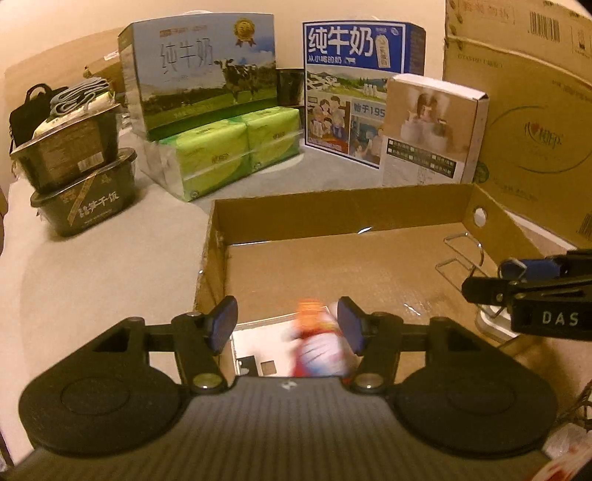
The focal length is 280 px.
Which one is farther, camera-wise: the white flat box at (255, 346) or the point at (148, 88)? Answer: The point at (148, 88)
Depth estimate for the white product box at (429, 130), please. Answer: 0.308 m
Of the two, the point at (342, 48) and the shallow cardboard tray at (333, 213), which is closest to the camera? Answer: The shallow cardboard tray at (333, 213)
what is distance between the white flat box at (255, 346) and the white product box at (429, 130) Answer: 0.324 m
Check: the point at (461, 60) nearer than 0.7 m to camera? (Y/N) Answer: Y
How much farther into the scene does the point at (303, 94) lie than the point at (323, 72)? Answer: 0.073 m
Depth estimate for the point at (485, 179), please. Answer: 0.383 m
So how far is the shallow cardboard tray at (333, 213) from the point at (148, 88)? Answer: 0.320 m
